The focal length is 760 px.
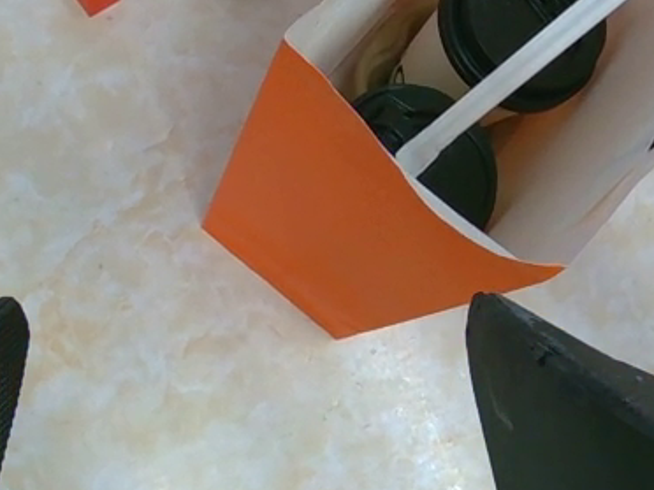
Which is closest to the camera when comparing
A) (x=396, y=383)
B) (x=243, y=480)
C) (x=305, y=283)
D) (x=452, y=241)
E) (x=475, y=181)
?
(x=452, y=241)

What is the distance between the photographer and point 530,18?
0.39 meters

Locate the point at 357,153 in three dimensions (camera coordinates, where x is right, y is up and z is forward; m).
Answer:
(0.009, 0.028, 0.237)

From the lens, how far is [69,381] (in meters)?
0.44

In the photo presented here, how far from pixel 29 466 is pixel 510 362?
1.219 feet

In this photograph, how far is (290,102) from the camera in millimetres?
246

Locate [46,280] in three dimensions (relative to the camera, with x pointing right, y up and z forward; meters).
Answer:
(-0.169, -0.021, 0.443)

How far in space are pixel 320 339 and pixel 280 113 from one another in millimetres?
247

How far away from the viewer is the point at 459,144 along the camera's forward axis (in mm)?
371

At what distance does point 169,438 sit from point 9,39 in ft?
0.89

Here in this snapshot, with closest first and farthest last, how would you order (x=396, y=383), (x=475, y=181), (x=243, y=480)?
(x=475, y=181) → (x=243, y=480) → (x=396, y=383)

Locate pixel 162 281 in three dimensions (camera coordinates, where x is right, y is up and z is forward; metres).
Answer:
(-0.102, -0.023, 0.462)

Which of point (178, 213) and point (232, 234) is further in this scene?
point (178, 213)

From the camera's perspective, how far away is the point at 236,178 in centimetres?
34.7

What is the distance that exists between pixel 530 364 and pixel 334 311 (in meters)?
0.30

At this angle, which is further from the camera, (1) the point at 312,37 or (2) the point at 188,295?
(2) the point at 188,295

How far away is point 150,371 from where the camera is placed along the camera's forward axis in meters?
0.45

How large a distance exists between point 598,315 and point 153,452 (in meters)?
0.31

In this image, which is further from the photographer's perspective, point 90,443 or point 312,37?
point 90,443

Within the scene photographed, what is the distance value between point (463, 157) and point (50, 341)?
25.8 centimetres

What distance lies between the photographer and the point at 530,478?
0.398 ft

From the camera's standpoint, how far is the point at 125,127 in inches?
18.60

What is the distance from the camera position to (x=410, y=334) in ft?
1.64
